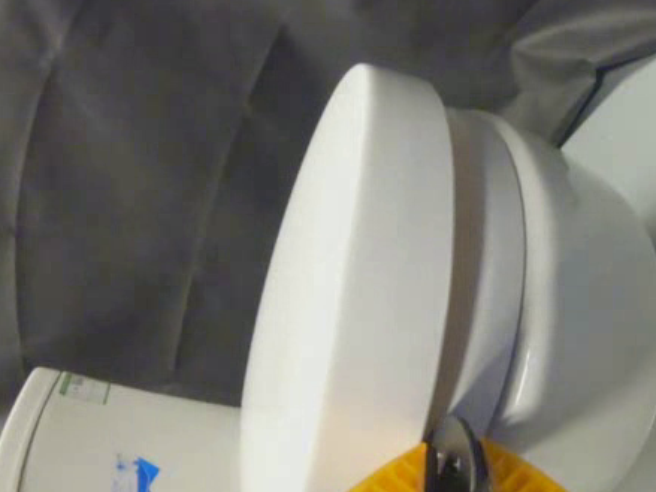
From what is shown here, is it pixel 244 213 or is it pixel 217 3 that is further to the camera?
pixel 244 213

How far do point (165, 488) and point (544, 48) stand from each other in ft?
3.28

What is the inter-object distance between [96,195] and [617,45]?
3.505 ft

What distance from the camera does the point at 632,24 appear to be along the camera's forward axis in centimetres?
66.1

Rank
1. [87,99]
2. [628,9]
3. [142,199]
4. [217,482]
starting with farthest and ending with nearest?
[142,199] → [87,99] → [628,9] → [217,482]

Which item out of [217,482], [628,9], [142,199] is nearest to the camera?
[217,482]

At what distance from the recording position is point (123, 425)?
519mm

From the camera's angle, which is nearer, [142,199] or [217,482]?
[217,482]

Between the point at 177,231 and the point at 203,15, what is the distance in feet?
1.60

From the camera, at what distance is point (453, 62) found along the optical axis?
83.3 centimetres

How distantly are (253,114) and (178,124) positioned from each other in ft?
0.49

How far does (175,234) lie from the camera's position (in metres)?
0.98

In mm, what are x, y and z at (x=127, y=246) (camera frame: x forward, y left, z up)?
(973, 437, 2)

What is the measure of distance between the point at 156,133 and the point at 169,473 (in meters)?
0.68

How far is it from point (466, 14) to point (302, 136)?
0.41 meters

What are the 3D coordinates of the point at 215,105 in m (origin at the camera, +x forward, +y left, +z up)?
(0.868, 0.226, 0.300)

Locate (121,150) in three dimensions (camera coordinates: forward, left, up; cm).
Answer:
(87.6, 42.1, 21.1)

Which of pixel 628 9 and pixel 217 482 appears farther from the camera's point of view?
pixel 628 9

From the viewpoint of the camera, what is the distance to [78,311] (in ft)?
3.35

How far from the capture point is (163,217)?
0.96 m

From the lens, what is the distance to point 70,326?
3.391 ft

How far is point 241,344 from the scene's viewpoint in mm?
1145

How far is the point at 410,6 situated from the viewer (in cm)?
76.3
